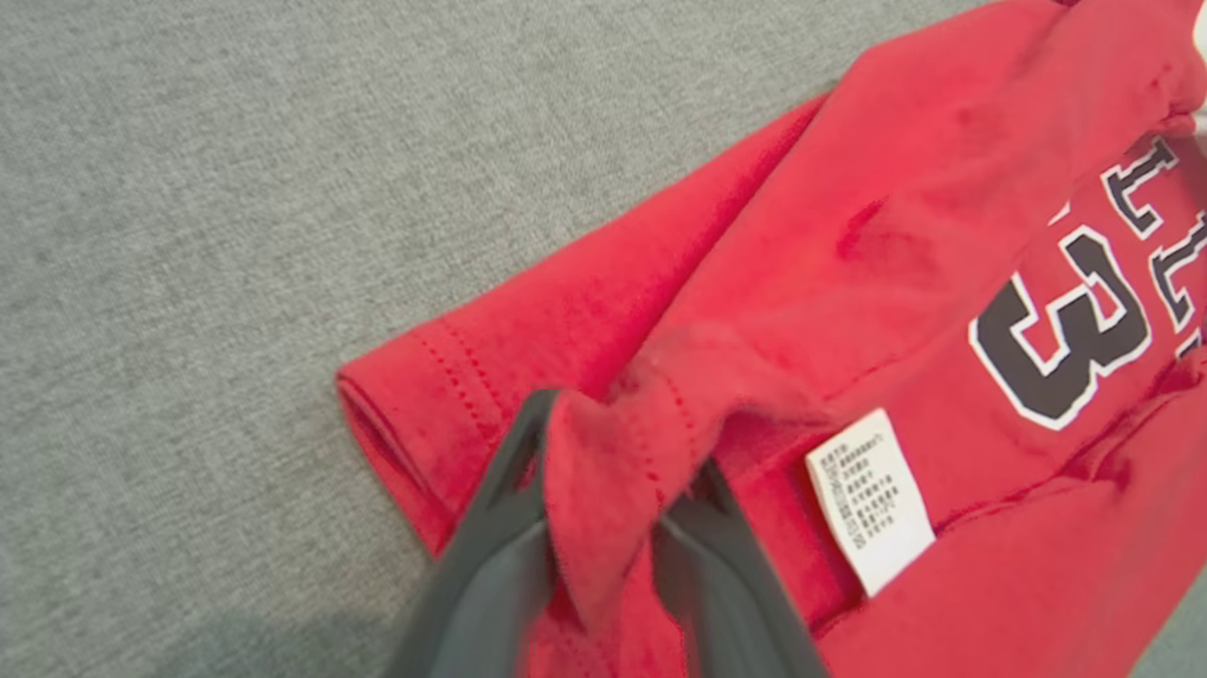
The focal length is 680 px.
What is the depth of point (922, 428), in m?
0.155
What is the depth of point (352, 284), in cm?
12.2
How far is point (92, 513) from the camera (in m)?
0.098
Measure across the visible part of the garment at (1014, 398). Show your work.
Actual span ≈ 15.4 cm
Edge pixels: (830, 93), (1154, 630)
Span in pixels = sqrt((1154 - 830)^2 + (630 - 93)^2) = 627 px
